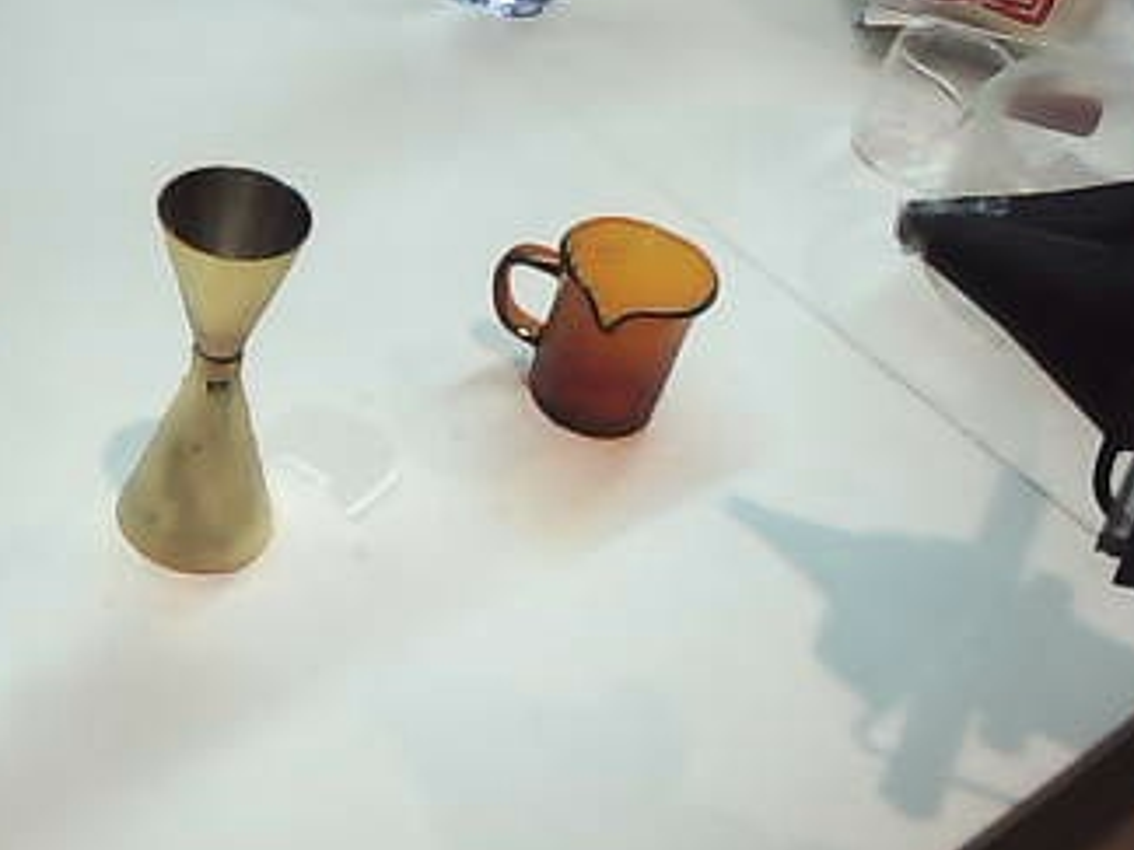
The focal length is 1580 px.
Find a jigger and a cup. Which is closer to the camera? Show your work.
Jigger: at (232, 225), depth ≈ 45.2 cm
Cup: at (638, 281), depth ≈ 59.3 cm
Compare the depths: 45.2 < 59.3
Closer: jigger
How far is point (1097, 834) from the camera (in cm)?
138.1
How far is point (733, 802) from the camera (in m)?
0.489
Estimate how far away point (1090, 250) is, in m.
0.423
